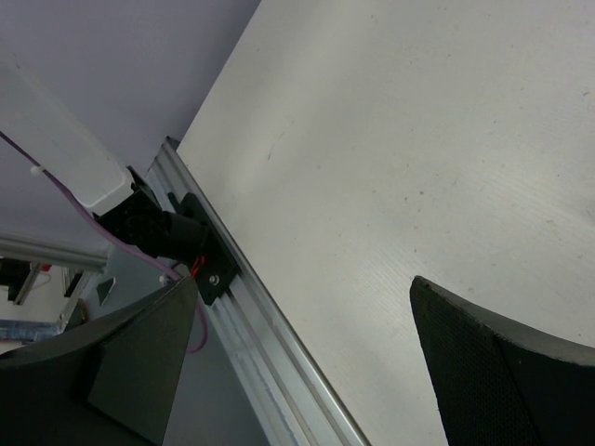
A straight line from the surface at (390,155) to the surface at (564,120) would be 14.2 centimetres long.
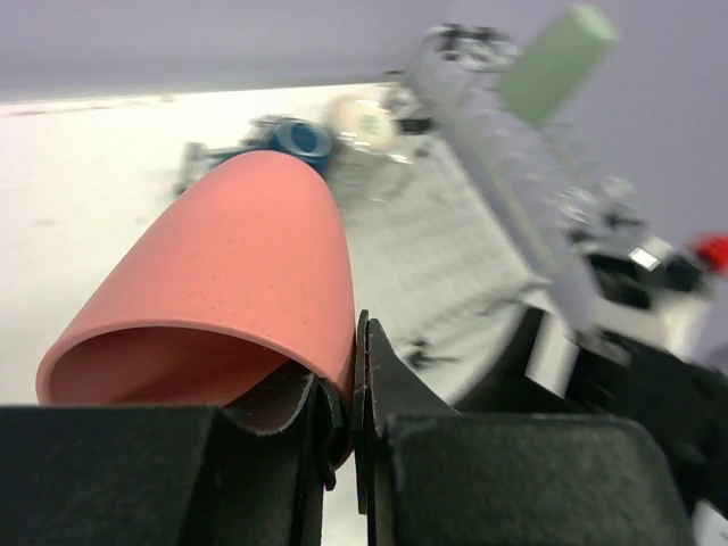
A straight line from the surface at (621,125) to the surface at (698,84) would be 9.9 centimetres long.
